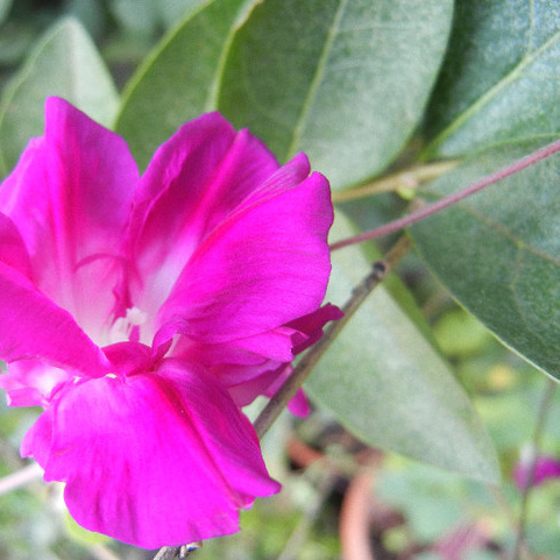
depth of the magenta petal @ column 150, row 455 - 12.4 cm
camera range to the thin twig @ column 328, row 337 - 14.5 cm
the point at column 377, row 85 vs the point at column 286, row 290 nearer - The point at column 286, row 290
sensor-to-point at column 558, row 11 distance - 15.3 cm
the point at column 371, row 105 depth value - 16.9 cm
